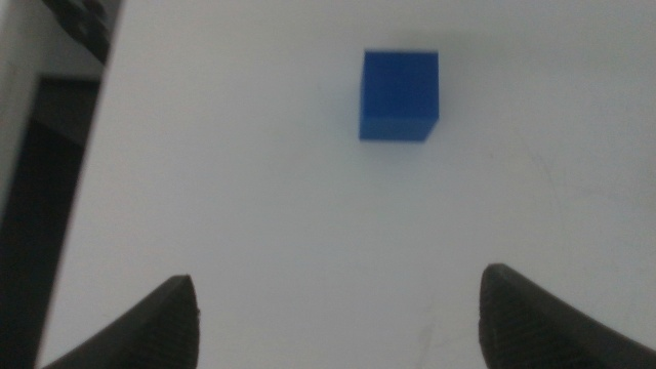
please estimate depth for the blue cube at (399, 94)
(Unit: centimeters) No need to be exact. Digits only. 30
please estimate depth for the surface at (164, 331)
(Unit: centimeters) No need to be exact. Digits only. 10
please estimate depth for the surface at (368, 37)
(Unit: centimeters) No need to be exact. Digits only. 37
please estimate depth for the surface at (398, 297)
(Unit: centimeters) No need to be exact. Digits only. 32
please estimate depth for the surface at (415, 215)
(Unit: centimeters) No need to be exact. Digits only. 34
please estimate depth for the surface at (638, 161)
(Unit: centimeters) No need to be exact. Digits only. 34
